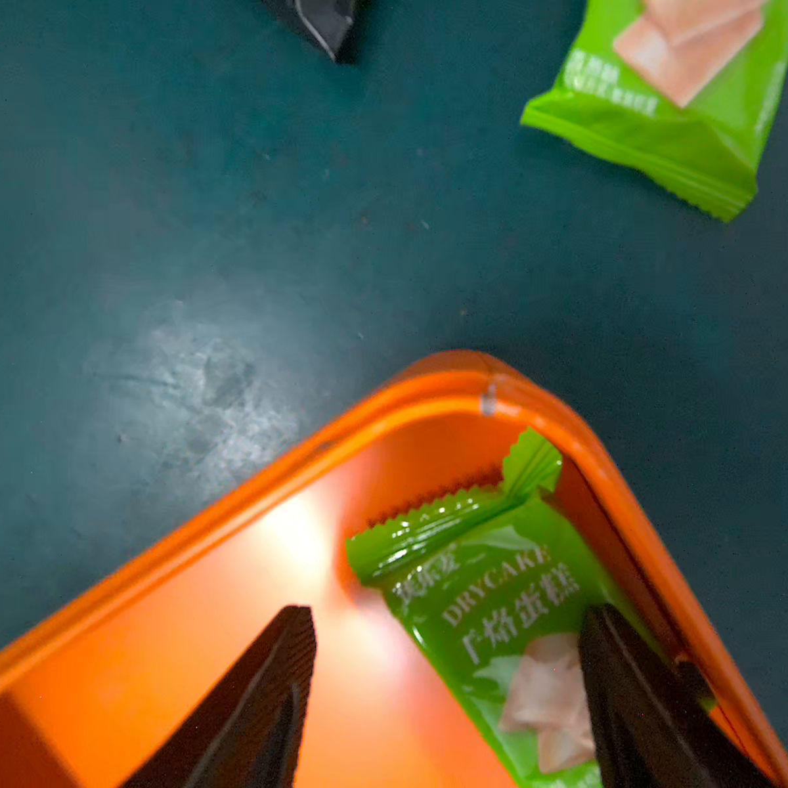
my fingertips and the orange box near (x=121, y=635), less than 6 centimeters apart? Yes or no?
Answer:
No.
